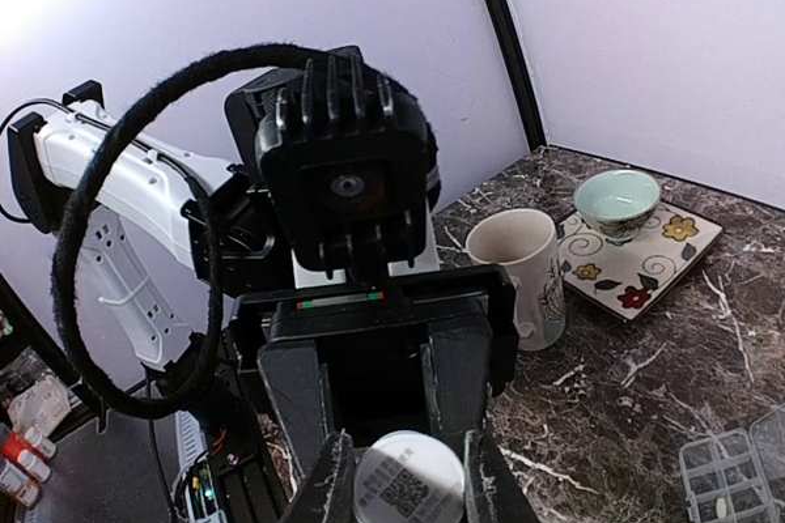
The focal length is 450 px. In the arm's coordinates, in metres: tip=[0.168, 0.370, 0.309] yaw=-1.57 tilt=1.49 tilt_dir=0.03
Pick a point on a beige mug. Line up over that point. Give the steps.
Beige mug: at (516, 239)
Going straight down, the gripper lands at: (407, 452)
Gap right in the image: about 0.054 m
Gap up in the image: about 0.344 m
Image right, in the arm's axes = (cos(yaw), sin(yaw)) = (cos(-1.57), sin(-1.57)) = (0.001, -1.000)
Image up, in the arm's axes = (-sin(yaw), cos(yaw)) = (1.000, 0.001)
Move = gap right * image right + gap up * image up = 0.054 * (0.001, -1.000) + 0.344 * (1.000, 0.001) = (0.344, -0.054) m
New position = tip + move = (0.168, 0.370) + (0.344, -0.054) = (0.512, 0.316) m
Length of the move = sqrt(0.344^2 + (-0.054)^2) = 0.348 m
Lined up before moving (within 0.02 m)? 0.348 >= 0.02, so no
